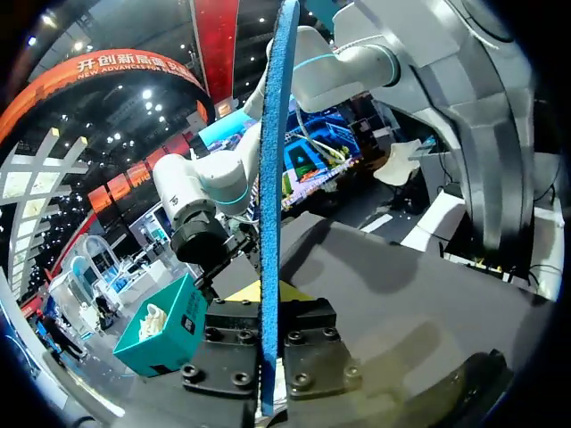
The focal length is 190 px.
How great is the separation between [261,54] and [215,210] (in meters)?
6.482

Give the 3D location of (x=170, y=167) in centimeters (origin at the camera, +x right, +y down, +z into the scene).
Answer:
(-23.0, -9.8, 34.7)

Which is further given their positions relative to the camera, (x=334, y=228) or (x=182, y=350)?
(x=334, y=228)

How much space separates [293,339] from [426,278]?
364 millimetres

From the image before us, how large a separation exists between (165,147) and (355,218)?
20.882ft

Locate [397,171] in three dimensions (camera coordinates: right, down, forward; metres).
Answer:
(1.177, -0.415, 1.583)

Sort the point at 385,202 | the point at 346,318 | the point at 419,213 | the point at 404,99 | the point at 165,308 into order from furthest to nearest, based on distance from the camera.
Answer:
the point at 385,202 > the point at 419,213 > the point at 165,308 > the point at 404,99 > the point at 346,318

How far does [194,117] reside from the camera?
5.687 metres

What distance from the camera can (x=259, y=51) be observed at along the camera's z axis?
422.8 centimetres

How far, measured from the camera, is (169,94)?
3882 mm

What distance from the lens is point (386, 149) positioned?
3.548 m

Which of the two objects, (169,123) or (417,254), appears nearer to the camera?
(417,254)

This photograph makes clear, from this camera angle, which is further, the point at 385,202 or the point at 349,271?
the point at 385,202

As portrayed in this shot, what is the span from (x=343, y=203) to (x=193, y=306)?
2.623m

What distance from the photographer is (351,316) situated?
317 mm

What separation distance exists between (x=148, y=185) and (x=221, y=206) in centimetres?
661.4

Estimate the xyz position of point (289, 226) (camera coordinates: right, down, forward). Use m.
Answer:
(0.054, 0.071, 0.982)

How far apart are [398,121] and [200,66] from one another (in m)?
5.271

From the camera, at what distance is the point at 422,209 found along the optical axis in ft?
4.931

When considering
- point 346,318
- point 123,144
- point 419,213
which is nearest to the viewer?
point 346,318

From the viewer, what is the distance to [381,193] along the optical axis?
228.8 centimetres

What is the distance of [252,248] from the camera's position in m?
0.286

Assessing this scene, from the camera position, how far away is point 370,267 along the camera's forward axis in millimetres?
407
